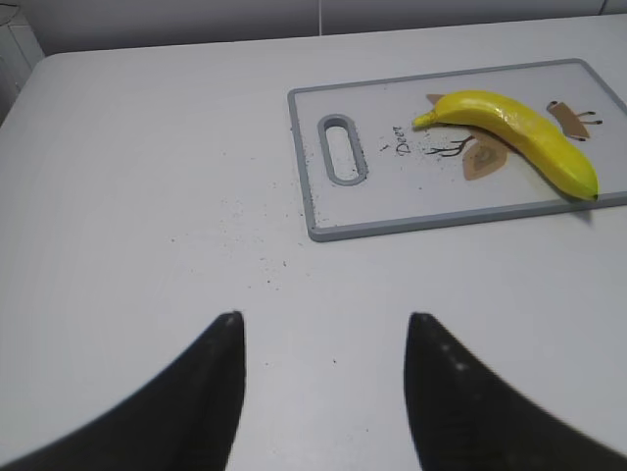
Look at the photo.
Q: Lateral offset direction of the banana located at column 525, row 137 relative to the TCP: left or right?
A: right
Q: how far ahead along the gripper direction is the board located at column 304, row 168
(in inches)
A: 14.7
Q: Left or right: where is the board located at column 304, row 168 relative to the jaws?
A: left
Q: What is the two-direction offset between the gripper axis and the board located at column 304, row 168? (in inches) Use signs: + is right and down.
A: [-0.7, 1.9]
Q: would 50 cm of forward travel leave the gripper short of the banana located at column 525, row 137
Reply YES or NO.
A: NO
